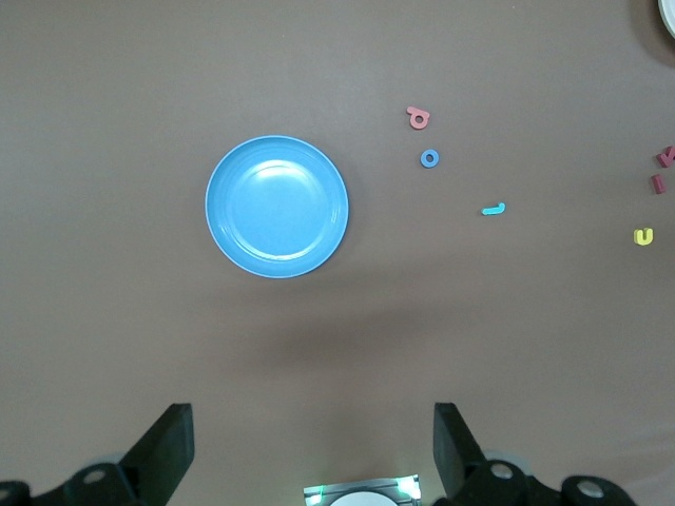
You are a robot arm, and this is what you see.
Which side would I find the blue plate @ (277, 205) on relative to my fingers, left or right?
Answer:
Left.
How far ahead of the fingertips is the blue plate, measured along the gripper's pointing direction? Round it.
Answer:
About 0.43 meters.
